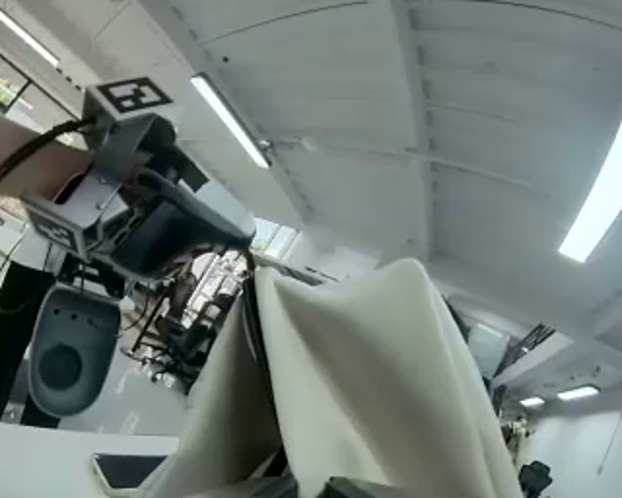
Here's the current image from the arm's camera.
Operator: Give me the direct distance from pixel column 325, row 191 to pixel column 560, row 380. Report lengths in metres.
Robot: about 4.41m
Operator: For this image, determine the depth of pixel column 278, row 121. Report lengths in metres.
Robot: about 3.08m
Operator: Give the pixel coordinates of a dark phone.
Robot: column 129, row 471
